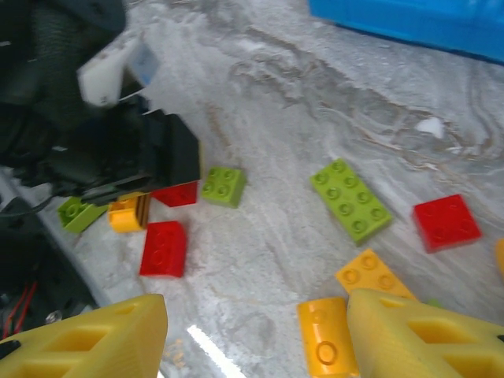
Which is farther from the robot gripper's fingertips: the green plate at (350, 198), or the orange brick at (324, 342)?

the green plate

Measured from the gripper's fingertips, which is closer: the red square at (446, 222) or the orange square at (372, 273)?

the orange square

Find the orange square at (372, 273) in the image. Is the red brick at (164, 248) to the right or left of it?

left

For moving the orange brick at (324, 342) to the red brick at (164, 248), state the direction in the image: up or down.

up

